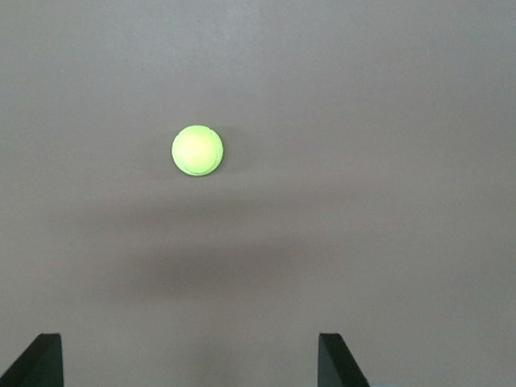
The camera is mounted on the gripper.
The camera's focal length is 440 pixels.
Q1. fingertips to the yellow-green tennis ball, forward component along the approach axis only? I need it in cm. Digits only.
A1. 38.5

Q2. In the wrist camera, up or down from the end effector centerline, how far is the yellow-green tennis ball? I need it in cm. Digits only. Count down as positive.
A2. -6.9

